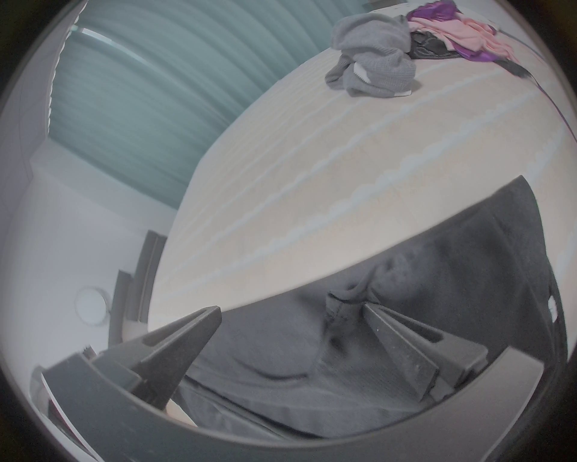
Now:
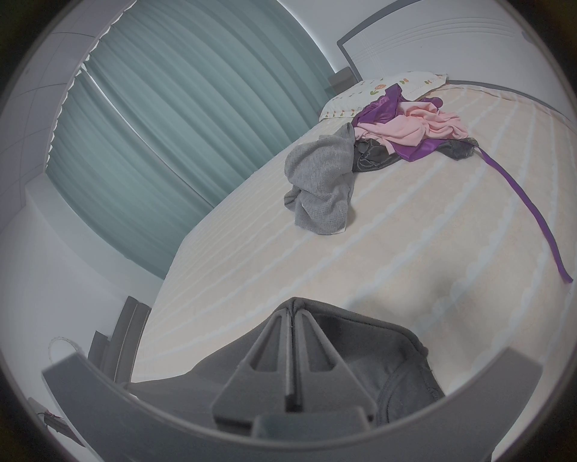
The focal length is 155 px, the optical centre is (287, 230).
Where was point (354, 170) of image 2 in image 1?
[411, 56]
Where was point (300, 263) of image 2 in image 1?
[357, 122]
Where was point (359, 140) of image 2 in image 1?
[414, 31]
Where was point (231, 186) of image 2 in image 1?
[250, 101]
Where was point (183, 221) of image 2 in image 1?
[198, 144]
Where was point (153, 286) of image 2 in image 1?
[172, 217]
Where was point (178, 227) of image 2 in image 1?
[194, 151]
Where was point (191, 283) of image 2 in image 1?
[210, 187]
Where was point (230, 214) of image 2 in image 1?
[253, 118]
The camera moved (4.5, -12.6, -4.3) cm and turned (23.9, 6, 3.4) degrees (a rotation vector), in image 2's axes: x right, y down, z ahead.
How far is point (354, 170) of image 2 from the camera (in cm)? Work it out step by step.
In image 1: (411, 56)
Lens distortion: too large to triangulate
Depth by eye ≈ 34.2 cm
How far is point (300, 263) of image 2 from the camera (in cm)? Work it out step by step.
In image 1: (357, 122)
Lens distortion: too large to triangulate
Depth by eye ≈ 27.5 cm
